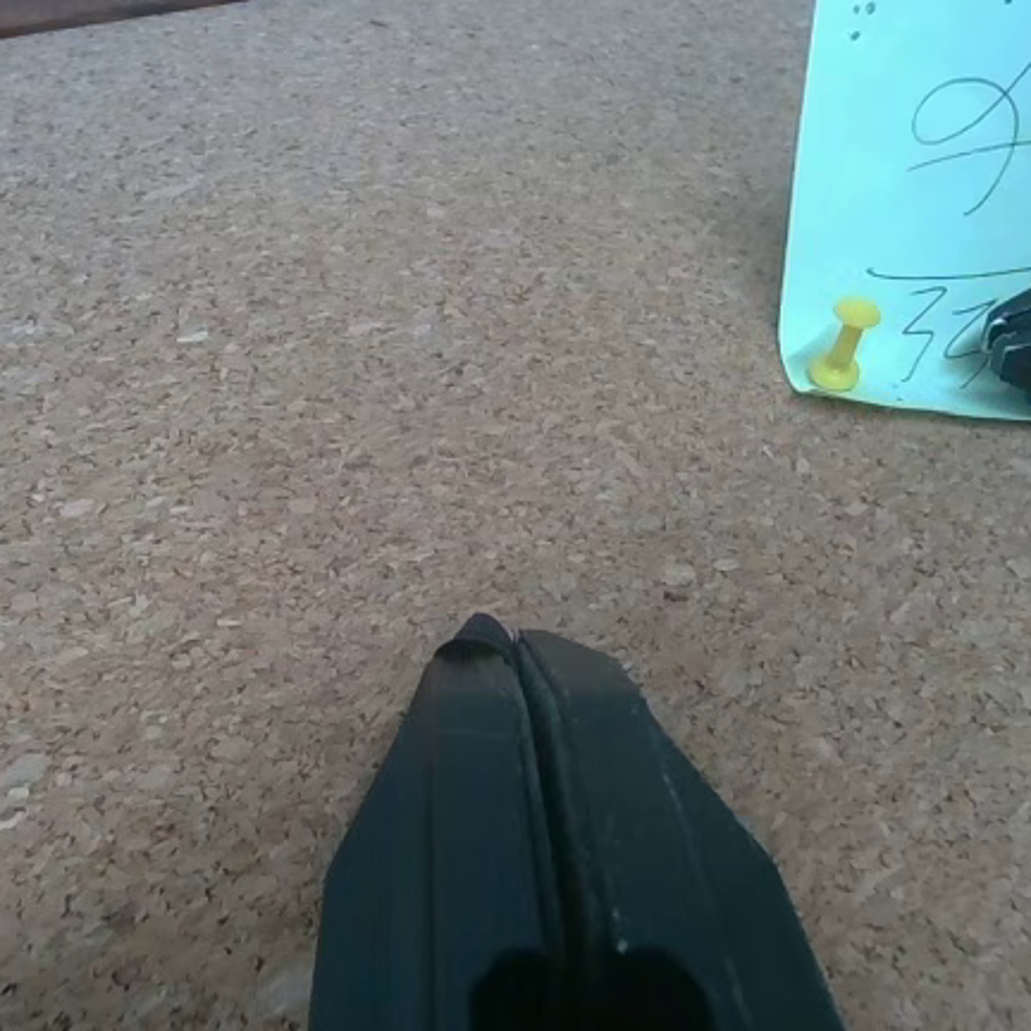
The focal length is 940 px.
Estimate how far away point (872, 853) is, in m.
0.10
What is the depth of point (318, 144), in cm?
17.6
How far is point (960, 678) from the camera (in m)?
0.11
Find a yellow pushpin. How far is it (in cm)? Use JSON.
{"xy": [836, 371], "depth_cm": 14.5}
